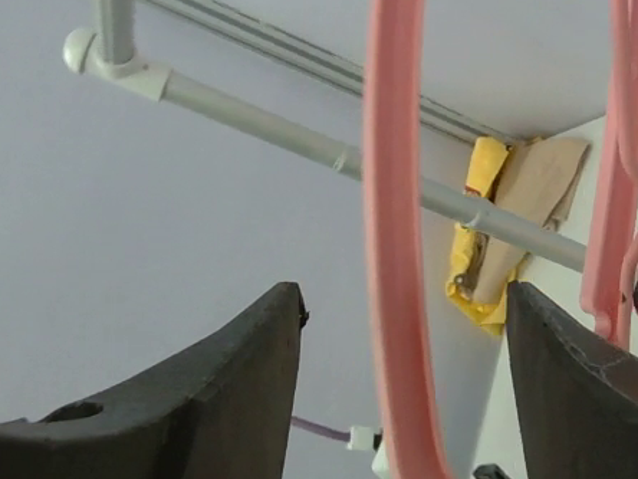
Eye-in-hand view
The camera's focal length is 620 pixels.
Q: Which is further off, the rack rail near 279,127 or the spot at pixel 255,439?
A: The more distant is the rack rail near 279,127.
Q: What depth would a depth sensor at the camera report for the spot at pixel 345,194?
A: 88.8 cm.
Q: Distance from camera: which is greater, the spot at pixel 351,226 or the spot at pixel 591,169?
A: It would be the spot at pixel 351,226.
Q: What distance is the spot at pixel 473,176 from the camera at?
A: Roughly 86.1 cm.
